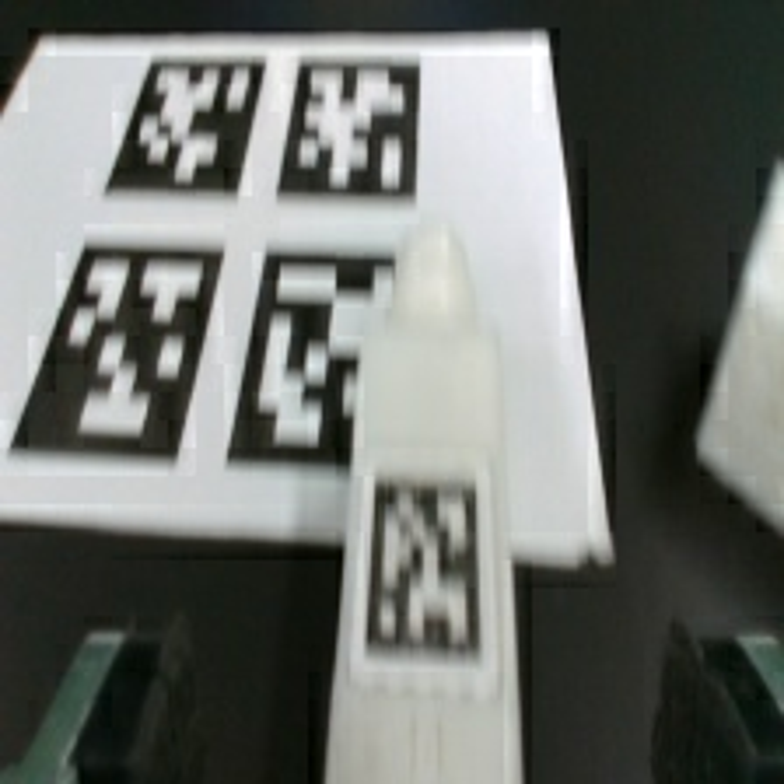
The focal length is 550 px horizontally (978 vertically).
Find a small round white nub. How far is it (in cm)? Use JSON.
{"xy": [435, 285], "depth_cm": 13.5}
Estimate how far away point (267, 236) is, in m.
0.181
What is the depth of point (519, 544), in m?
0.134
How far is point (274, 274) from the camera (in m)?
0.174
